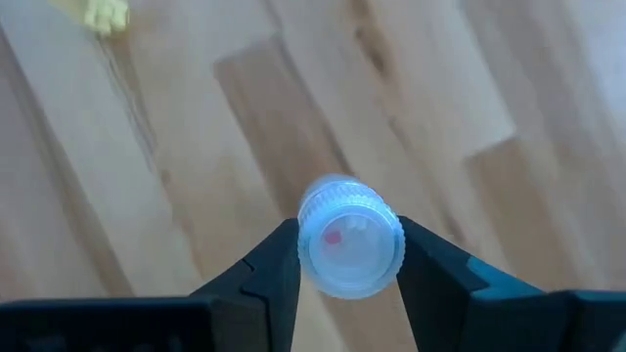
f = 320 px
How far is the spot at 285,32 from me, looking through this camera? 16.4 cm
From the viewpoint of this shot, is the spot at 290,17 under 40 cm away? (Y/N) Y
If I'm looking through this camera, how far away is the spot at 71,21? 16.1 cm
Any idea how far the spot at 290,17 is from the spot at 288,71? 2.8 cm
what's the real distance the spot at 71,21 to the spot at 191,59 6.4 cm
